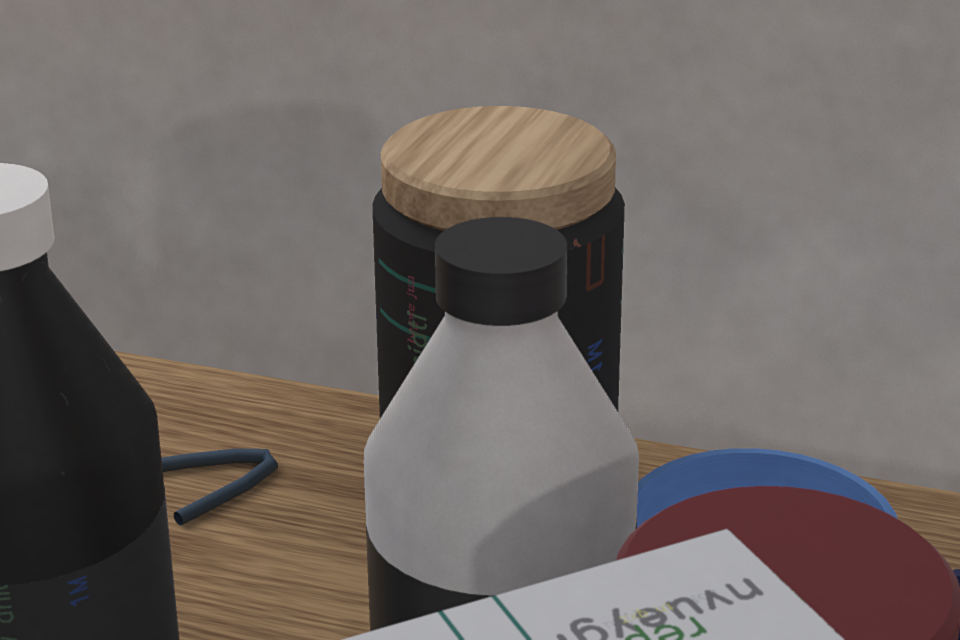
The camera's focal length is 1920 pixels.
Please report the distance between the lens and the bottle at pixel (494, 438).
17.0 inches
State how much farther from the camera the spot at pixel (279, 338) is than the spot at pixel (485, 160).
15.0 inches
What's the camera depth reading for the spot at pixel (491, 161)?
23.6 inches
